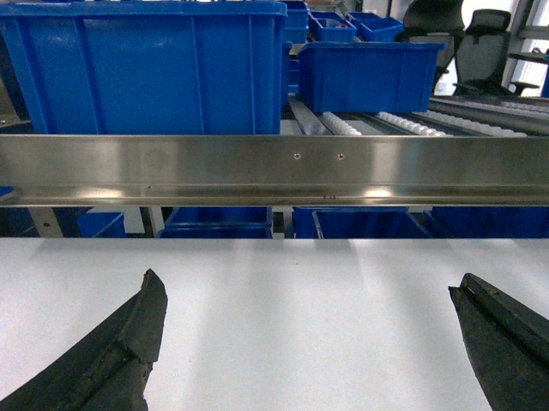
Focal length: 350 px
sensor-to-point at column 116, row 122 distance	45 cm
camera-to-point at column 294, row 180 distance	48 cm
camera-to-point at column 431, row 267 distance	51 cm
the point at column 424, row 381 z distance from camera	35 cm
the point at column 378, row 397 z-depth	34 cm
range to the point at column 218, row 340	40 cm
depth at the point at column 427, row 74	93 cm
